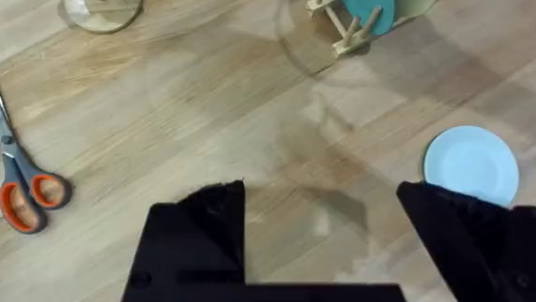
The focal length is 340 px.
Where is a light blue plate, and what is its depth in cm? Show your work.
Position in the image: (472, 165)
Opposite edges: (426, 147), (519, 175)
Span in pixels = sqrt((519 - 426)^2 + (175 - 147)^2) = 97 px
True span ≈ 11.5 cm
Distance = focal length * true span / span in pixels = 340 * 11.5 / 97 = 40.3 cm
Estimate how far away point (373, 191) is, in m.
0.419
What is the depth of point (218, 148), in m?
0.427
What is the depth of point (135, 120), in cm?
43.3
